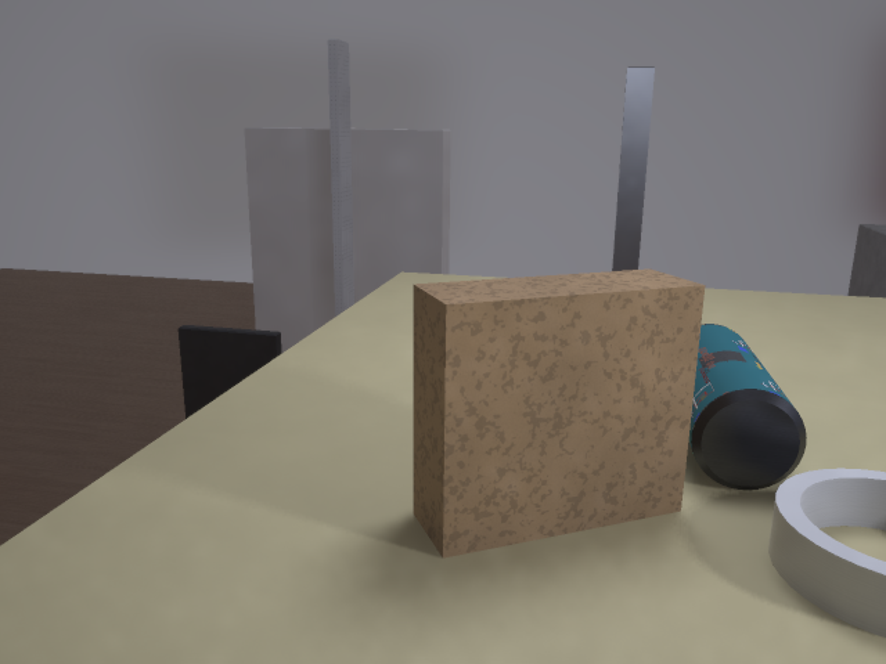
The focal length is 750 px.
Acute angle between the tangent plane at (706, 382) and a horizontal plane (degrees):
42
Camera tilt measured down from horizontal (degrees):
15
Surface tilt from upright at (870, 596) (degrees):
0
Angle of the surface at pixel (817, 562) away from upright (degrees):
0
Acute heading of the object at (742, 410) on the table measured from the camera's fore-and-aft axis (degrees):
10
